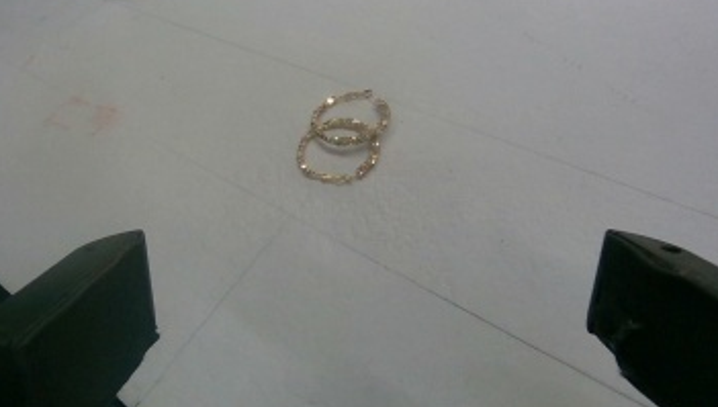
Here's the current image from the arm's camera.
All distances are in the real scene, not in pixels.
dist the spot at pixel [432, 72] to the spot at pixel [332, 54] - 0.065 m.
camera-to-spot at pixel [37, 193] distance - 0.241 m.
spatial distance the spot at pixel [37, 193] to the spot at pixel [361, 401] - 0.216 m.
